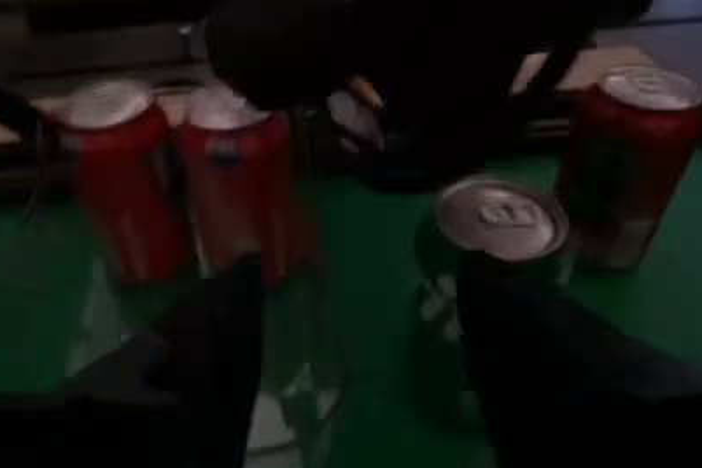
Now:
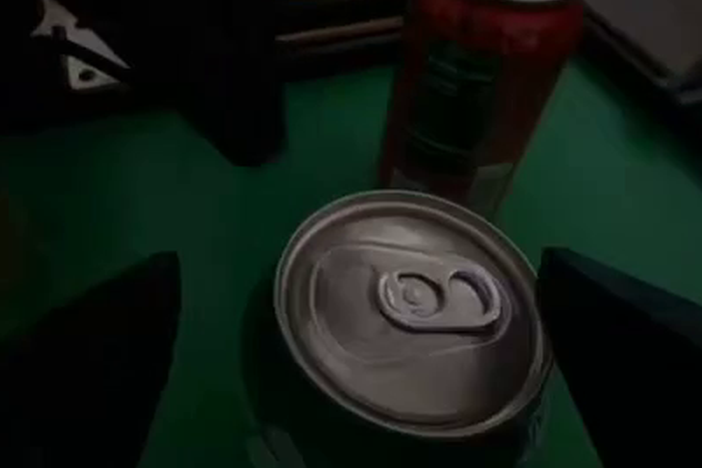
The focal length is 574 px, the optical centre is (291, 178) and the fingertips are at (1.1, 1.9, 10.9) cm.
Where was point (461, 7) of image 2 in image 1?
[614, 111]
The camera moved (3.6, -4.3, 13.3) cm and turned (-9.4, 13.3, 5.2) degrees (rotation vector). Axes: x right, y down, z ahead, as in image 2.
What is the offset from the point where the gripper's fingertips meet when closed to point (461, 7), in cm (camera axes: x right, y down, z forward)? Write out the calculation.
Match in image 1: (614, 111)
Lens distortion: small
Without the rotation = (614, 111) rotated by (9.4, -13.3, -5.2) degrees = (453, 2)
Parallax in x = 453 - 461 = -8 px, too small to triangulate
Depth ~ 20.7 cm
Right of the camera = (x - centre x) * depth / focal length = (461 - 291) * 20.7 / 574 = 6.1 cm
Down from the camera = (y - centre y) * depth / focal length = (7 - 178) * 20.7 / 574 = -6.2 cm
Offset = (right, down, depth) - fingertips = (6.1, -6.2, 20.7) - (1.1, 1.9, 10.9) = (5.0, -8.1, 9.8) cm
Between the fingers? no
